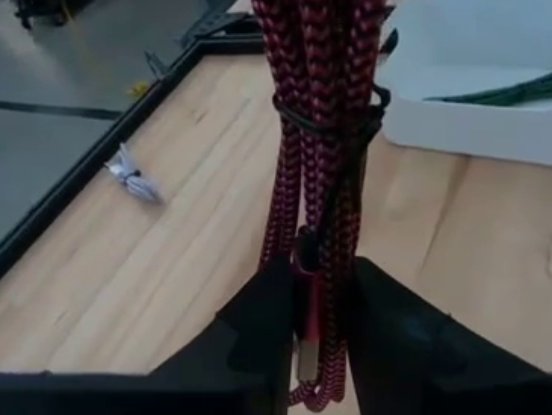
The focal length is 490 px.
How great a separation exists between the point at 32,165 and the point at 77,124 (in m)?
0.316

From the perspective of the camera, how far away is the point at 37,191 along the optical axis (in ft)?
7.279

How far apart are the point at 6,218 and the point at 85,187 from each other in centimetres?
186.2

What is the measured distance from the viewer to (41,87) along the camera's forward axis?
9.911ft

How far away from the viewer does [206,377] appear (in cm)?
5.8

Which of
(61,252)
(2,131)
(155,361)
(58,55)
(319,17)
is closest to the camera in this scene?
(319,17)

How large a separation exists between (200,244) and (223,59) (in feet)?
1.092

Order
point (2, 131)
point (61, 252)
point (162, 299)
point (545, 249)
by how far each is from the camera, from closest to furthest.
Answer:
point (545, 249) → point (162, 299) → point (61, 252) → point (2, 131)

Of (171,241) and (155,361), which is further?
(171,241)

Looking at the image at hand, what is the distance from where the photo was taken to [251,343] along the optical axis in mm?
67

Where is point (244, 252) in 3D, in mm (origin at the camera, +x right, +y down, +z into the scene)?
(-27, 38, 418)

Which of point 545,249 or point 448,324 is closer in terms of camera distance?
point 448,324

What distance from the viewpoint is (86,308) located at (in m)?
0.428

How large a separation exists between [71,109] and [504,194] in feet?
8.872

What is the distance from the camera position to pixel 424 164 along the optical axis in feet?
1.394

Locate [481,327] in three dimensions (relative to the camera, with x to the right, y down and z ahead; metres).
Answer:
(0.131, 0.077, 0.311)

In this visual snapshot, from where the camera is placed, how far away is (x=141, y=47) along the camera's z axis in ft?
9.781

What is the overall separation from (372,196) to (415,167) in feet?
0.154

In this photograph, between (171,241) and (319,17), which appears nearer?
(319,17)

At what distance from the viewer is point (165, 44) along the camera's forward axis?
9.535ft

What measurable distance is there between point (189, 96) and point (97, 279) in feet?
0.933

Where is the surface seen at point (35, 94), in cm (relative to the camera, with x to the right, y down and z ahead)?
(-146.9, -68.9, 297.1)

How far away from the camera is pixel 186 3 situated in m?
3.236
